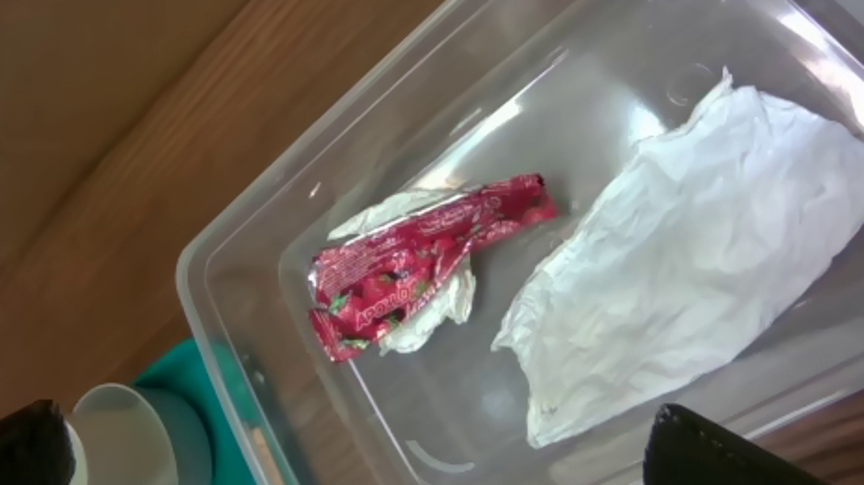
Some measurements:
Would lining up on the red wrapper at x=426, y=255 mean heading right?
Yes.

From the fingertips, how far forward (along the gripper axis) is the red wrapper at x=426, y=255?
Roughly 20.1 centimeters.

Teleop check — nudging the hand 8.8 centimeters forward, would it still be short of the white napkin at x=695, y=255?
Yes.

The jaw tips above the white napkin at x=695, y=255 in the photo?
No.

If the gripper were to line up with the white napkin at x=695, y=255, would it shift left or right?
It's right for the white napkin at x=695, y=255.

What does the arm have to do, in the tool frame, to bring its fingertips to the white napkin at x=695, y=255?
Move 15.1 centimeters right, 5.6 centimeters down and 16.5 centimeters forward.

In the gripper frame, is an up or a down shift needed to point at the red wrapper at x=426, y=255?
To aim directly at the red wrapper at x=426, y=255, the end effector must shift, in its own frame, down.

